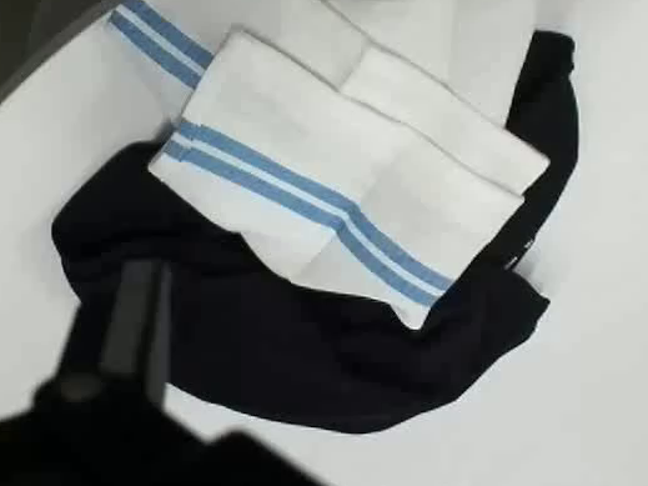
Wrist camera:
**Question:** How far away does the folded white cloth seen at <366, 155> sit from the point where this was shot? Answer in a sentence.
**Answer:** The distance from the camera to the folded white cloth seen at <366, 155> is 57 cm.

**Question:** depth of the black shirt seen at <316, 367>
Answer in a sentence.
**Answer:** The estimated depth of the black shirt seen at <316, 367> from the camera is 64 cm.

**Question:** What's the depth to the surface at <189, 370>? Answer in a sentence.
**Answer:** In this image, the depth of the surface at <189, 370> is roughly 63 cm.

**Question:** How much distance separates the camera from the surface at <357, 420>? Answer in a sentence.
**Answer:** The distance between the lens and the surface at <357, 420> is 67 cm.

**Question:** Estimate the distance between the camera and the surface at <300, 335>. Answer in a sentence.
**Answer:** The camera is separated from the surface at <300, 335> by 63 cm.

**Question:** Is the surface at <328, 261> nearer than 40 cm to the camera or not? Reply YES or NO.
**Answer:** NO

**Question:** closer one? the surface at <603, 402> / the surface at <200, 319>
Answer in a sentence.
**Answer:** In this photo, of the surface at <603, 402> and the surface at <200, 319>, the one closer to the camera is the surface at <200, 319>.

